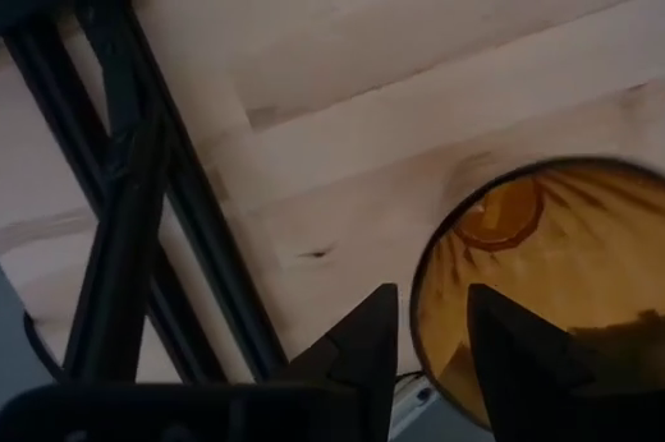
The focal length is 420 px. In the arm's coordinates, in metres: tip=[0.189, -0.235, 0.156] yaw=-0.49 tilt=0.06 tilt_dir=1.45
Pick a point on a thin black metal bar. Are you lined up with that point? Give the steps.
Thin black metal bar: at (32, 38)
Spot straight below the gripper: (417, 187)
Offset right in the picture ≈ -0.237 m
Offset up in the picture ≈ 0.092 m
Picture right, in the arm's axes = (cos(yaw), sin(yaw)) = (cos(-0.49), sin(-0.49)) = (0.882, -0.471)
Picture up, in the arm's axes = (-sin(yaw), cos(yaw)) = (0.471, 0.882)
Move = offset right × picture right + offset up × picture up = -0.237 × (0.882, -0.471) + 0.092 × (0.471, 0.882) = (-0.166, 0.193) m
Target = tip + move = (0.189, -0.235) + (-0.166, 0.193) = (0.023, -0.042) m
Distance to move = √((-0.166)² + 0.193²) = 0.255 m
Lined up (within 0.02 m)? 0.255 ≥ 0.02, so no
